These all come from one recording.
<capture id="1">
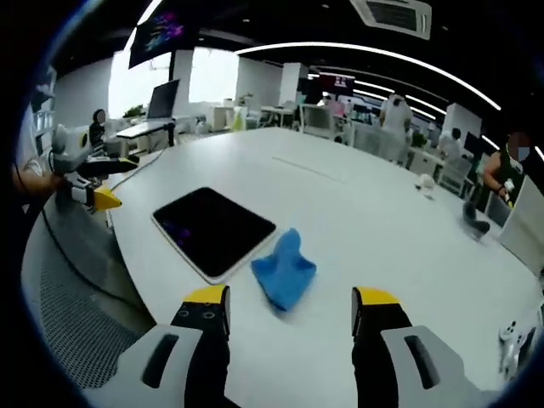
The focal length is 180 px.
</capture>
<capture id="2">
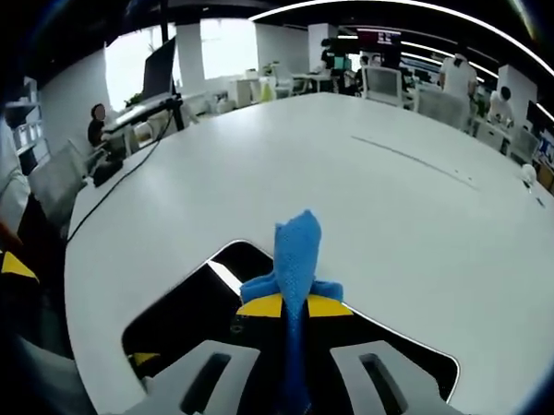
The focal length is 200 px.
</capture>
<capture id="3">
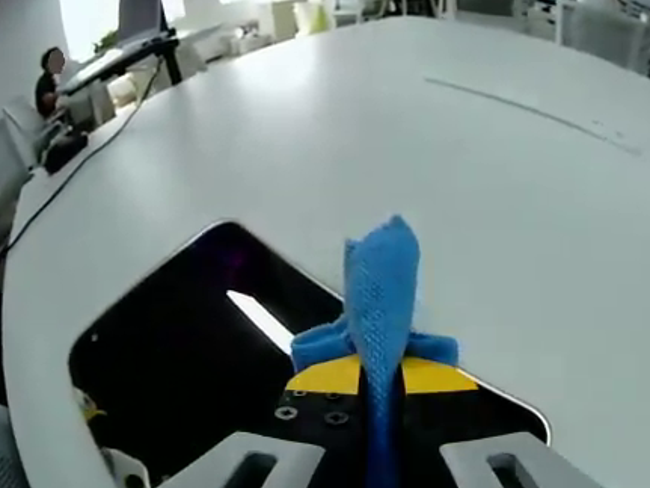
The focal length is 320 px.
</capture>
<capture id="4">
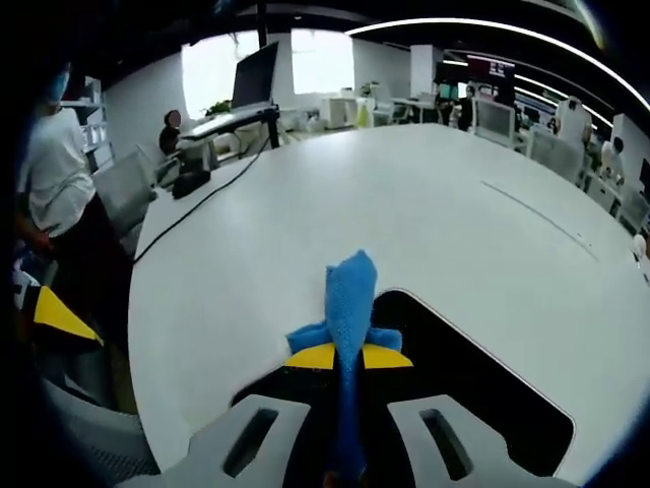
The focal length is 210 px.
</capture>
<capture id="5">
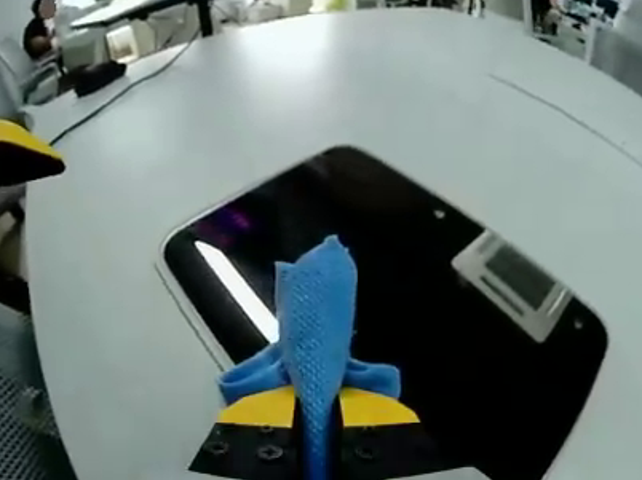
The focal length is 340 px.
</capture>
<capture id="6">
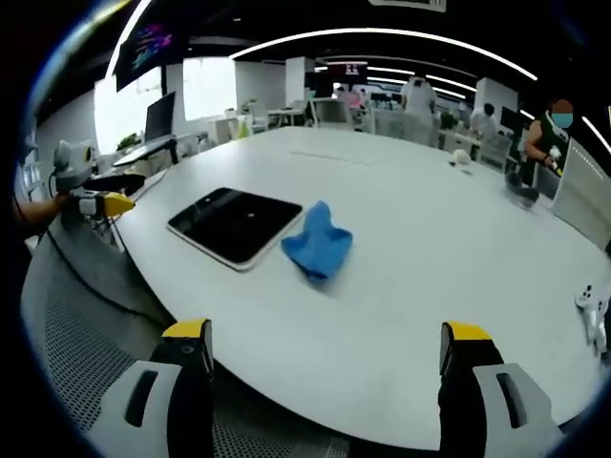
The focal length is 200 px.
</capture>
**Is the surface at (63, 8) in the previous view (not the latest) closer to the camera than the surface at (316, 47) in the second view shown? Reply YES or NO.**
YES

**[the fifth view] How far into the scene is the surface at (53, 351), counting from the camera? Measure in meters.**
Approximately 0.14 m

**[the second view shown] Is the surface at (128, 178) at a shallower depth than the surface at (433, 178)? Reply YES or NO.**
NO

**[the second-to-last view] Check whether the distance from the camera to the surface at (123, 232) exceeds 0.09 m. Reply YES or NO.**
YES

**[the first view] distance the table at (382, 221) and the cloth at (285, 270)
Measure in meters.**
Approximately 0.30 m

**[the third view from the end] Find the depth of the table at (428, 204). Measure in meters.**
Approximately 0.27 m

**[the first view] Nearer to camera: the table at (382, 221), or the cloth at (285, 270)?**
The cloth

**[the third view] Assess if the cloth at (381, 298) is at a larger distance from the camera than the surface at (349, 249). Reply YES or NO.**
NO

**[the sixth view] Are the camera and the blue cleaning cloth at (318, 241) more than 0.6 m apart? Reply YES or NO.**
NO

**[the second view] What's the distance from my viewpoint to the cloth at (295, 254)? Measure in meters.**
Approximately 0.12 m

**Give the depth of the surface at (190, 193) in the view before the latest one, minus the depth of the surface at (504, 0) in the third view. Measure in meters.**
-1.05 m

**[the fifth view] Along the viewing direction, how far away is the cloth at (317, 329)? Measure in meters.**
Approximately 0.11 m

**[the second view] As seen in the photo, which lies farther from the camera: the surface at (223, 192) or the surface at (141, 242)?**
The surface at (223, 192)

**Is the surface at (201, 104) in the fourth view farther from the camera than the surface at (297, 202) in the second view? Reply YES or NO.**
YES

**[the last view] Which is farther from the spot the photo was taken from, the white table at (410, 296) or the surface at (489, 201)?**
The surface at (489, 201)

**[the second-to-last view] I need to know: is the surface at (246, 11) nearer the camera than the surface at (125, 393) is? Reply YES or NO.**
NO

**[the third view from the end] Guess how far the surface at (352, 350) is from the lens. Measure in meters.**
Approximately 0.10 m

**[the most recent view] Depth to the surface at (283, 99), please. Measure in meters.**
Approximately 5.33 m

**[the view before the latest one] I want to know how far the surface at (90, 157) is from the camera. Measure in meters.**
Approximately 0.27 m

